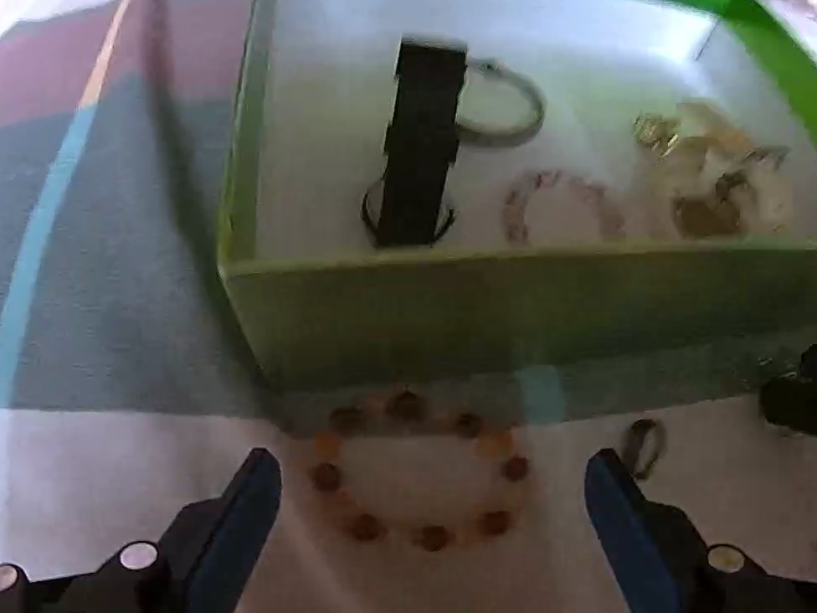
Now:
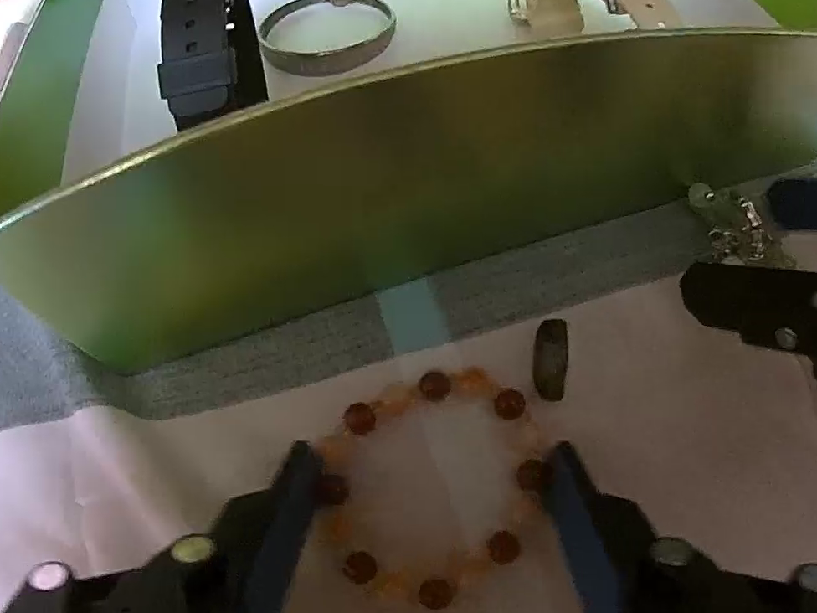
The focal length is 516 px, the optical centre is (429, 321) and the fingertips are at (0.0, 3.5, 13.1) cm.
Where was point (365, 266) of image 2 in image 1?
[513, 351]
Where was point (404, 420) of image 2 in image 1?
[526, 476]
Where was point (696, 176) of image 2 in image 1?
[770, 320]
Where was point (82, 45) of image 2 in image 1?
[268, 52]
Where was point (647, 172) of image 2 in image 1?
[736, 314]
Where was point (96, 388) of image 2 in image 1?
[257, 401]
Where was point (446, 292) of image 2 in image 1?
[570, 381]
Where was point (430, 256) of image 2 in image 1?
[560, 348]
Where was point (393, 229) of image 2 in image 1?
[539, 329]
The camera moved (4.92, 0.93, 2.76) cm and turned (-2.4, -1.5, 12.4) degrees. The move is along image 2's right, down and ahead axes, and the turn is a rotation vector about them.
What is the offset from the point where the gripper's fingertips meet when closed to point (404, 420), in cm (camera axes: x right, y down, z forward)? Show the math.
In image 1: (526, 476)
Lens distortion: small
Corrected for the turn = (526, 476) rotated by (2.4, 1.5, -12.4) degrees = (567, 428)
Shift in x = 567 - 404 = 163 px
Pixels from centre = 567 - 429 = 138 px
Depth = (focal length × move right - pixels from centre × move ahead) / shift = (516 × 4.92 - 138 × 2.76) / 163 = (2538.72 - 380.88) / 163 = 2157.84 / 163 = 13.2 cm
Right of the camera = (x - centre x) × depth / focal length = (404 - 429) × 13.2 / 516 = -0.6 cm
Down from the camera = (y - centre y) × depth / focal length = (420 - 321) × 13.2 / 516 = 2.5 cm
From the fingertips = (right, down, depth) - fingertips = (-0.6, 2.5, 13.2) - (0.0, 3.5, 13.1) = (-0.6, -1.0, 0.1) cm
Would closing now pinch that exact spot? yes
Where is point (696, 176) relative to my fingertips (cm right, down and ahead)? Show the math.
In image 1: (770, 320)
Lens distortion: too large to triangulate
Depth ≈ 14.3 cm
Right of the camera ≈ 8.5 cm
Down from the camera ≈ -4.6 cm
From the fingertips = (right, down, depth) - fingertips = (8.5, -4.6, 14.3) - (0.0, 3.5, 13.1) = (8.5, -8.1, 1.2) cm
Would closing now pinch that exact spot? no
